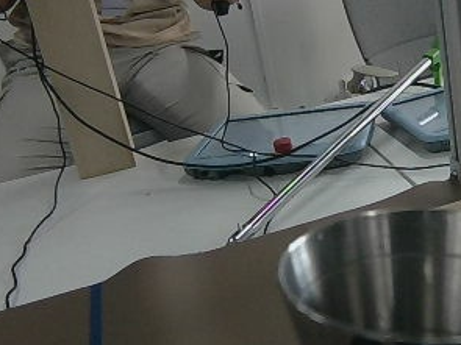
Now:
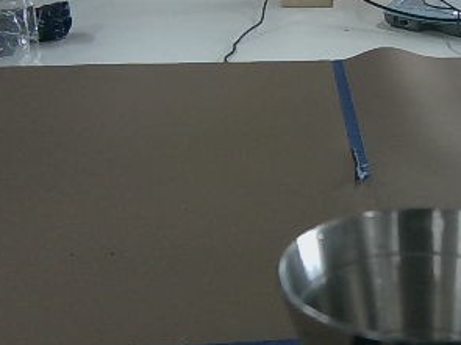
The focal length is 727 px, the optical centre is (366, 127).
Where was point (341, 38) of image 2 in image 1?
[140, 207]
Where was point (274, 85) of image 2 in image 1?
[20, 342]
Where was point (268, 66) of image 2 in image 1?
[19, 313]
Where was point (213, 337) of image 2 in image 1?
out of view
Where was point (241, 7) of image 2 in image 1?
[37, 189]
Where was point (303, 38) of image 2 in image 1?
[101, 217]
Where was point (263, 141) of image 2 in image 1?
out of view
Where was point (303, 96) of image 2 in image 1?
out of view
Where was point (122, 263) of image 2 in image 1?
out of view
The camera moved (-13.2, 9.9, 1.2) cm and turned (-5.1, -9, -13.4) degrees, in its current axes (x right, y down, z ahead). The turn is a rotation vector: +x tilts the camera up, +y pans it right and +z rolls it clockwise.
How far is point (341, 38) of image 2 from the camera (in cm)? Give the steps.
Match in image 1: (140, 207)
Lens distortion: small
With the camera's turn undone = (140, 207) rotated by (5.1, 9, 13.4) degrees = (256, 101)
Shift in x = 256 - 341 = -85 px
Pixels from centre = 256 - 366 = -110 px
Depth = (focal length · move right - pixels from centre · move ahead) / shift = (727 · (-13.2) - (-110) · 1.2) / (-85) = (-9596.4 - (-132)) / (-85) = -9464.4 / (-85) = 111.3 cm
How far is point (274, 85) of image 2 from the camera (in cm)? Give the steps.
Match in image 1: (20, 342)
Lens distortion: small
With the camera's turn undone = (20, 342) rotated by (5.1, 9, 13.4) degrees = (126, 197)
Shift in x = 126 - 274 = -148 px
Pixels from centre = 126 - 366 = -240 px
Depth = (focal length · move right - pixels from centre · move ahead) / shift = (727 · (-13.2) - (-240) · 1.2) / (-148) = (-9596.4 - (-288)) / (-148) = -9308.4 / (-148) = 62.9 cm
